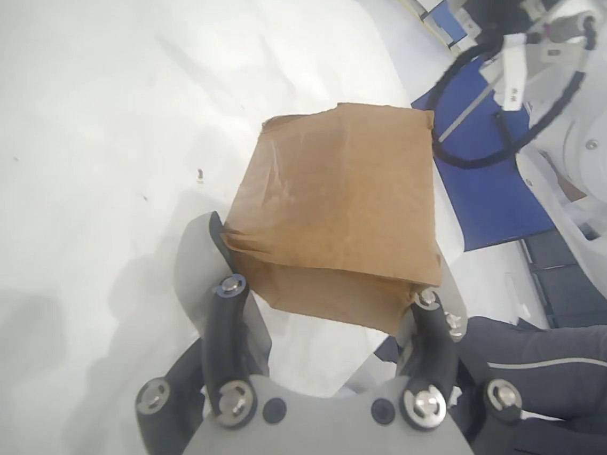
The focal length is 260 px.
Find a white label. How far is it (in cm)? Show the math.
Position in the image: (513, 44)
Edges: (514, 34), (515, 110)
Span in pixels = √((515 - 514)² + (110 - 34)²) = 76 px
Physical span ≈ 3.6 cm
Depth = focal length · physical span / span in pixels = 260 · 3.6 / 76 = 12.3 cm
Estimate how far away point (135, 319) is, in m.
0.14
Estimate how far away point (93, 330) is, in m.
0.13
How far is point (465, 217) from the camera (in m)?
0.59
